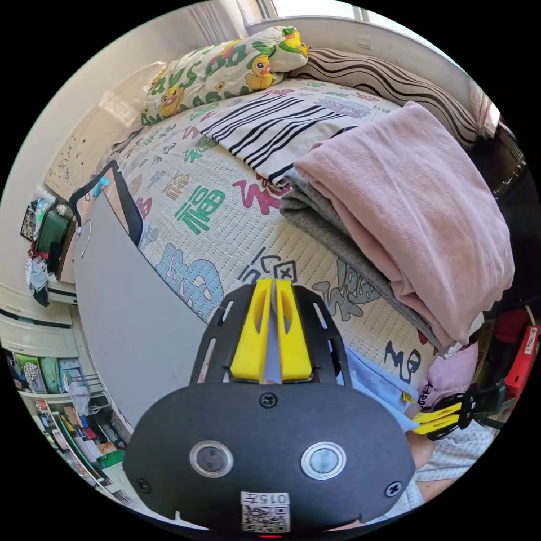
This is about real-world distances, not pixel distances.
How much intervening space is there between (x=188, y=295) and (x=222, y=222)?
0.132 m

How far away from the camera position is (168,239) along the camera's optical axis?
0.268 metres

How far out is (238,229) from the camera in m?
0.242

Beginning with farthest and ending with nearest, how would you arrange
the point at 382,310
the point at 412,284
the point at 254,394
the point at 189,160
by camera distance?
the point at 189,160, the point at 382,310, the point at 412,284, the point at 254,394

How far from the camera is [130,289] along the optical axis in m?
0.255

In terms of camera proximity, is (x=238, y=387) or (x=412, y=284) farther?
(x=412, y=284)

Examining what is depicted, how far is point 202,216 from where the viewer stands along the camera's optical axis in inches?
10.32

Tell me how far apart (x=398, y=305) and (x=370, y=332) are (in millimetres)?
55

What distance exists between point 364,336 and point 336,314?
0.169 ft

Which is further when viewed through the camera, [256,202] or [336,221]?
[256,202]

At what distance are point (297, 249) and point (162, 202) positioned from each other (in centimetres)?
33.5

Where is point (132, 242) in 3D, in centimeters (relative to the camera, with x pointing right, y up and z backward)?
(-33.6, 7.9, -28.6)

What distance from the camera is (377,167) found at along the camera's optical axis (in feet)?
0.416

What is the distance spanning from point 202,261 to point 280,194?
6.60 inches

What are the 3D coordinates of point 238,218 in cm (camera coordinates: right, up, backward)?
(-5.5, 9.3, -24.6)

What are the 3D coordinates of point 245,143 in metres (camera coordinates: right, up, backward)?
(-0.057, 0.279, -0.263)

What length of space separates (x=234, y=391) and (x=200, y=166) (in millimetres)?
414

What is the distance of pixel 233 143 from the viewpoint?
0.882 ft

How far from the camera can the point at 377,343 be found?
178 mm

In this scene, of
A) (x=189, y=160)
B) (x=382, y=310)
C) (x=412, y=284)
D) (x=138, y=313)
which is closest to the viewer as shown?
(x=412, y=284)

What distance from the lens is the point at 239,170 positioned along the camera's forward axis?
26.9cm

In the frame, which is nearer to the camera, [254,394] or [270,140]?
[254,394]

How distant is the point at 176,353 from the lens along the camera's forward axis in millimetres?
206
